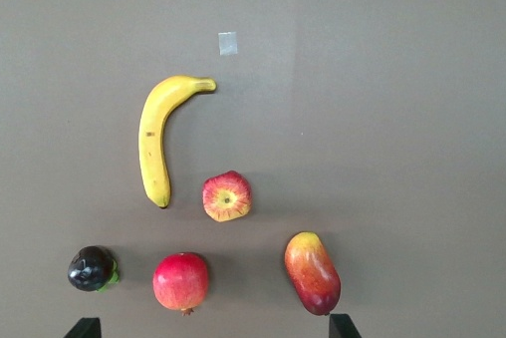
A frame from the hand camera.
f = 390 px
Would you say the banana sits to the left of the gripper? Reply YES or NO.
YES
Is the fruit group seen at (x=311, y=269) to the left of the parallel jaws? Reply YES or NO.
NO
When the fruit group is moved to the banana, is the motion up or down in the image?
Up
